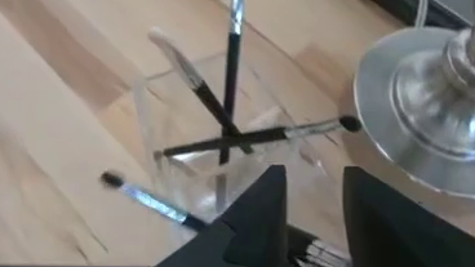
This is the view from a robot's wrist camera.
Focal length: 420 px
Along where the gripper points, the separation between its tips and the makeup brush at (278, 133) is 7 cm.
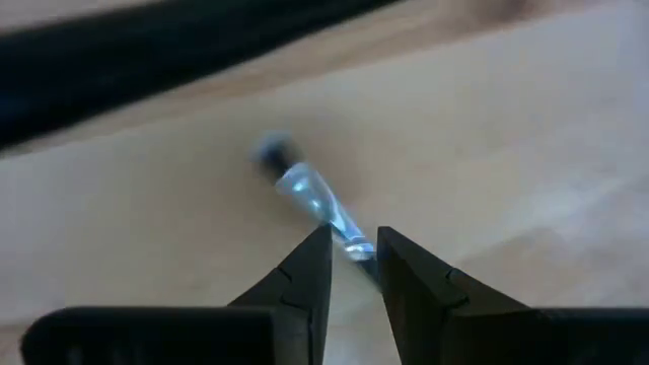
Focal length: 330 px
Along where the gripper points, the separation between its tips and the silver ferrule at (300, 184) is 1 cm.
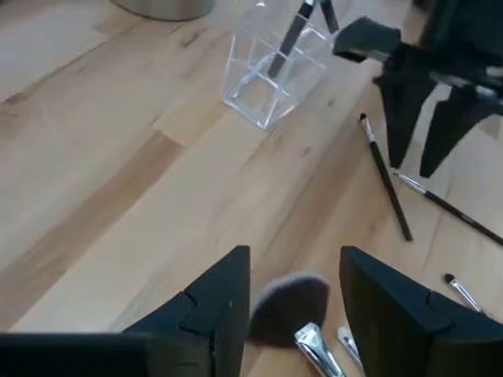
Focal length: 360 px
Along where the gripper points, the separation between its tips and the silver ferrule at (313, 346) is 9 cm.
